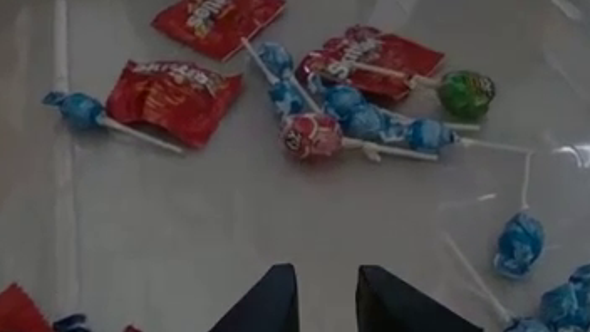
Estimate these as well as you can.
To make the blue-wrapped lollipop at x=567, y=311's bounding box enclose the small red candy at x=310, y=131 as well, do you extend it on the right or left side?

left

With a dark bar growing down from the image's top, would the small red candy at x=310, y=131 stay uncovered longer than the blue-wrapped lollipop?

no

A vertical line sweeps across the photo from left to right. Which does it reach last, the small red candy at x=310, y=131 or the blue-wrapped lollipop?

the blue-wrapped lollipop

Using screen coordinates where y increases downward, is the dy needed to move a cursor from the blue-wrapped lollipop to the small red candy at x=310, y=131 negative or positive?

negative

